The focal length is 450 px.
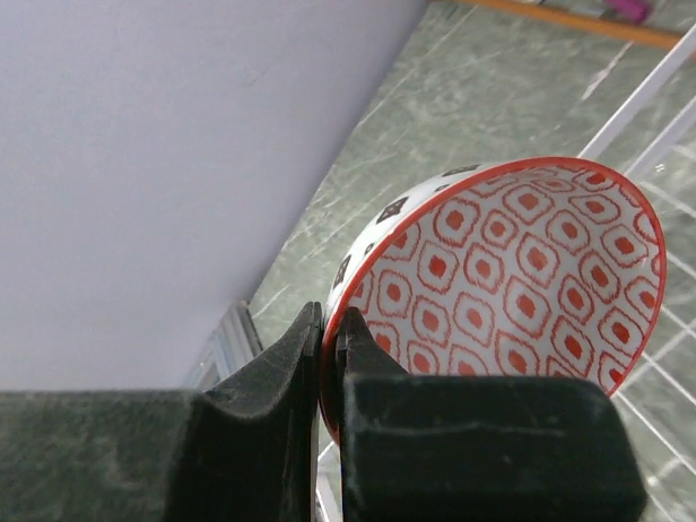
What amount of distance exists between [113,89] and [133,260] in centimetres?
23.8

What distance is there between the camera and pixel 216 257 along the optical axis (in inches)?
26.94

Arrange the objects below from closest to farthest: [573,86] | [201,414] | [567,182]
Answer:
[201,414] < [567,182] < [573,86]

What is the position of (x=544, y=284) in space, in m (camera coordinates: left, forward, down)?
(-0.080, 0.179, 0.009)

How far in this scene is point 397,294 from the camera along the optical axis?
0.565ft

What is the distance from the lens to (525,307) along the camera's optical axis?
0.182 m

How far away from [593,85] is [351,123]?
340mm

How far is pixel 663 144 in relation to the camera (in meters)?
0.316

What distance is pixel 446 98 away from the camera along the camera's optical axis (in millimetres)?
495

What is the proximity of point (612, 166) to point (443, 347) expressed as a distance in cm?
25.8

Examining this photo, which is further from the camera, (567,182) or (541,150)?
(541,150)

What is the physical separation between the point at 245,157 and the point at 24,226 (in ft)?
0.935

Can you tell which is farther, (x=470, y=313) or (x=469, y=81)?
(x=469, y=81)

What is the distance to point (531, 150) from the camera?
15.70 inches

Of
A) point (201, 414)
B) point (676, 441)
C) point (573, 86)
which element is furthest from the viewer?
point (573, 86)

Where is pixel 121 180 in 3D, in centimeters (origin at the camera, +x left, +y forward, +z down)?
(28.6, 56.0, -10.2)

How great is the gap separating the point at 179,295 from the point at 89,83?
1.081 feet

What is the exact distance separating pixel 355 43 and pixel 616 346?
0.523m

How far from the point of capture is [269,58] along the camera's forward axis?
545mm

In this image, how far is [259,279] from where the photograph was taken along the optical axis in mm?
742

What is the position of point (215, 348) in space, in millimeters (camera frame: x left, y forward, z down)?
(229, 766, 151)

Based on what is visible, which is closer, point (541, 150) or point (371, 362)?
point (371, 362)

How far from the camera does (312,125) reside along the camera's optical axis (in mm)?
619
